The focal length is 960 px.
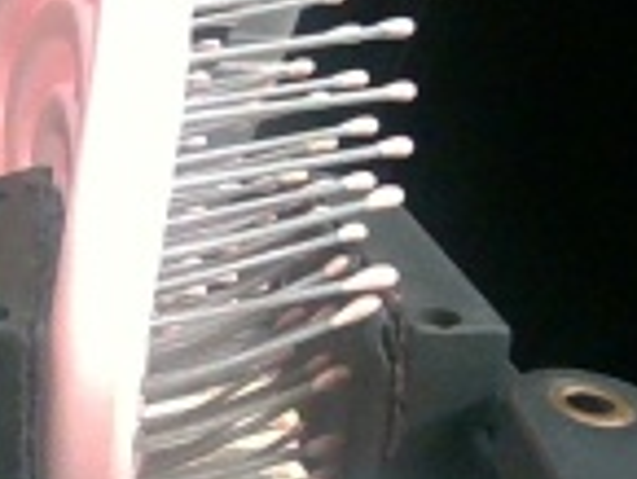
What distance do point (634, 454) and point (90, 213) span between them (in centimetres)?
4.3

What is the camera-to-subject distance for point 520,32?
1345 millimetres

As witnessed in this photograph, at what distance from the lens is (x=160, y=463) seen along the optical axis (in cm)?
8.7

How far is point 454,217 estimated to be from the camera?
1.46 metres

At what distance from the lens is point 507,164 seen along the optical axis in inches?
54.71

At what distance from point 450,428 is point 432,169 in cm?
140.1

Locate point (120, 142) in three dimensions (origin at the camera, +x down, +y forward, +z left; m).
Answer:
(-0.008, 0.075, 0.016)

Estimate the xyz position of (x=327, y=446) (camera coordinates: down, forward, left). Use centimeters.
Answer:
(1.9, 8.9, 0.0)

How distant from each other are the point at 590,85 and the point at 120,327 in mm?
1285

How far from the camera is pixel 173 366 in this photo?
8.8 cm

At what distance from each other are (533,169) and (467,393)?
1.31 metres

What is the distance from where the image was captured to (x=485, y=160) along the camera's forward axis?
1.41 meters

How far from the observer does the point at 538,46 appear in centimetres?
133.4

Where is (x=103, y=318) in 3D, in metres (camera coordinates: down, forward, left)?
(0.006, 0.074, 0.017)

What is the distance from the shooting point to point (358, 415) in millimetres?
88

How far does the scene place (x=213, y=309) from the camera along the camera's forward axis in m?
0.09
